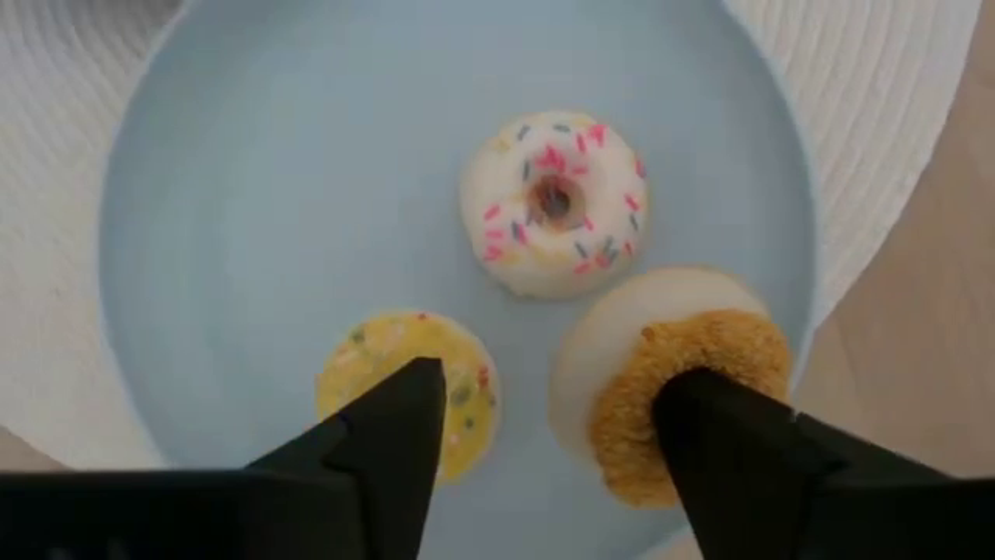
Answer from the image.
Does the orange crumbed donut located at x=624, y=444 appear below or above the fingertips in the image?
below
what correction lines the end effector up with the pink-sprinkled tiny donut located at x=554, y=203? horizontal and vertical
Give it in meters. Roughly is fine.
right 0.00 / up 0.03
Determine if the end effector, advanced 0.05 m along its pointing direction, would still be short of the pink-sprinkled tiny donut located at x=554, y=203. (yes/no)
no
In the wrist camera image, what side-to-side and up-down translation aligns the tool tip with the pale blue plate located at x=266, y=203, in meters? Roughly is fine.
left 0.08 / up 0.03
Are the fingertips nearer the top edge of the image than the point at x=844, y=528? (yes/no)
yes
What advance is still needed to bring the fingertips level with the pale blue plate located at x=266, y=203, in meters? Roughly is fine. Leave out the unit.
0.05
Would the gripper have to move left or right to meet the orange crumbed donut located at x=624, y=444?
right
